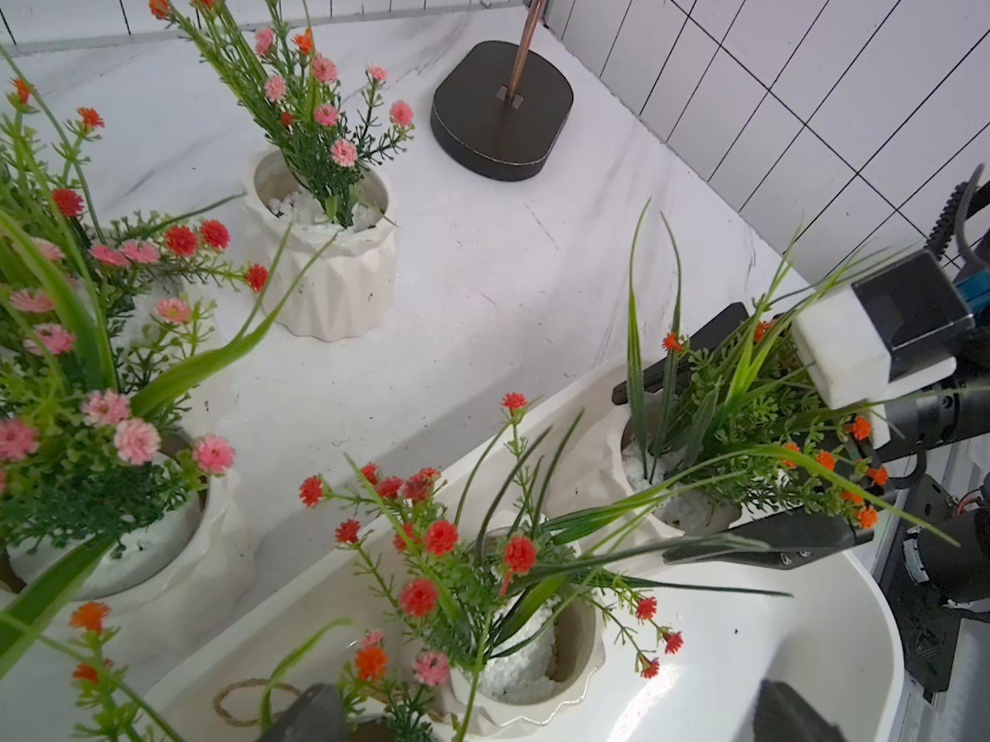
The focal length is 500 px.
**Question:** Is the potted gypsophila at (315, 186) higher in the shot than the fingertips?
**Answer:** yes

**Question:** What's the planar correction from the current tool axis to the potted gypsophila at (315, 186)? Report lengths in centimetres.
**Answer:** left by 12.1, up by 7.4

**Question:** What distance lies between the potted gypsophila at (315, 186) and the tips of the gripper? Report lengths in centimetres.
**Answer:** 27.5

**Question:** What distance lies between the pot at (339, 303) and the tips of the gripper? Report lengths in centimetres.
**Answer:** 27.2

